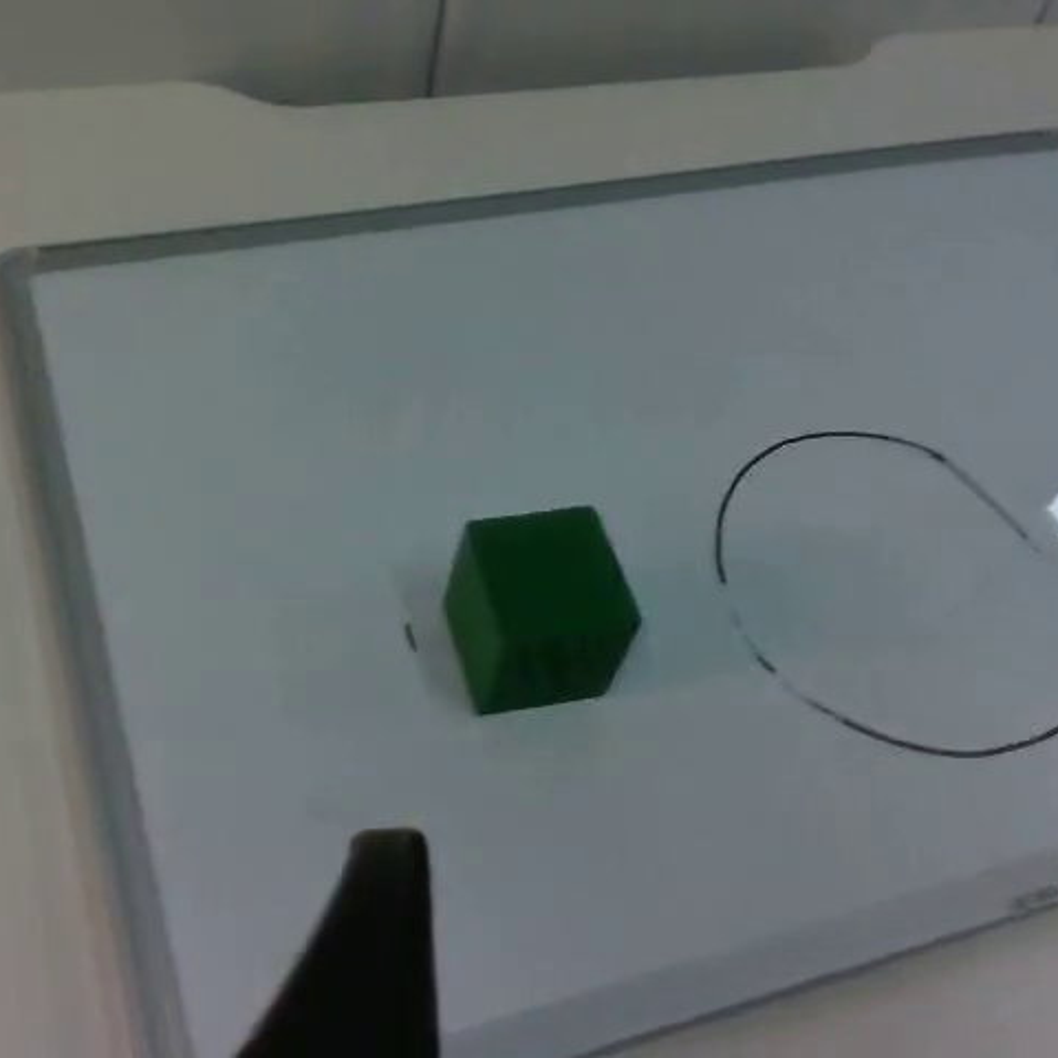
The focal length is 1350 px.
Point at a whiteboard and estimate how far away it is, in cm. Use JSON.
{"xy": [247, 397], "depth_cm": 55.4}
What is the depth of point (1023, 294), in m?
0.65
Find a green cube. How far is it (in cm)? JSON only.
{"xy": [543, 611], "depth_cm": 43.6}
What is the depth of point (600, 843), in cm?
44.8
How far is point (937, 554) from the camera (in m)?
0.54
